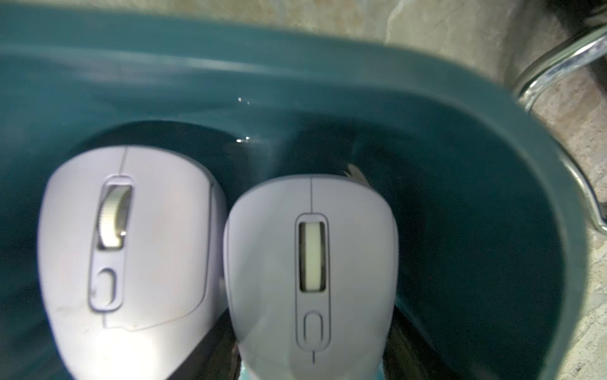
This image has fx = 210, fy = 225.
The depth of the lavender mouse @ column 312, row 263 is 7 cm.
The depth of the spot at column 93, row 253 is 6 cm.
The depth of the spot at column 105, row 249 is 6 cm.
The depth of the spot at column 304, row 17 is 9 cm.
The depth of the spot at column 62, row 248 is 6 cm.
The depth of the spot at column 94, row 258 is 6 cm.
